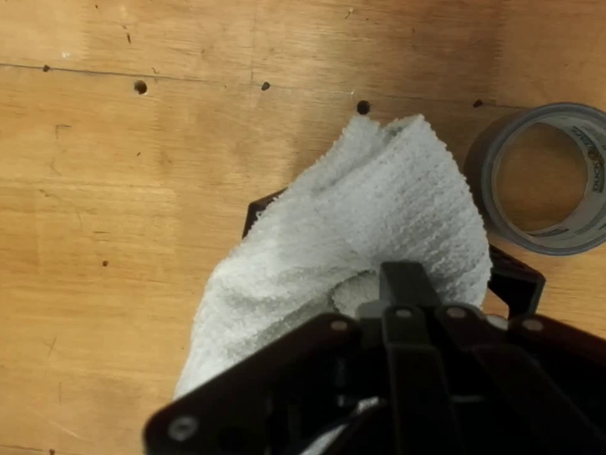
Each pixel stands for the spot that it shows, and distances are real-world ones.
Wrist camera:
> Can you measure pixel 247,186 to pixel 5,91? Reply in plain English.
Pixel 247,186 and pixel 5,91 are 18.8 centimetres apart.
> In this picture, how far from the camera is pixel 60,243? Reply in plain English.
The range from the camera to pixel 60,243 is 35.9 centimetres.
> What's the depth of pixel 490,230 in this frame? Reply in plain English.
The distance from the camera to pixel 490,230 comes out to 29.6 centimetres.
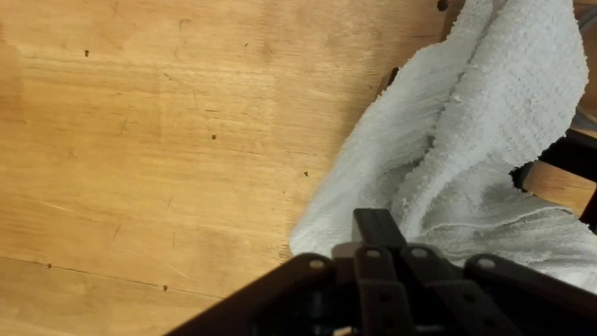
> Can you measure pixel 31,103 to pixel 124,120? Reply in plain English.
Pixel 31,103 and pixel 124,120 are 10.0 centimetres apart.
> In this picture, how far from the camera is pixel 48,201? Reply in plain English.
The range from the camera to pixel 48,201 is 42.3 centimetres.
> What's the depth of pixel 204,172 in this frame? Reply in plain English.
The distance from the camera to pixel 204,172 comes out to 38.8 centimetres.
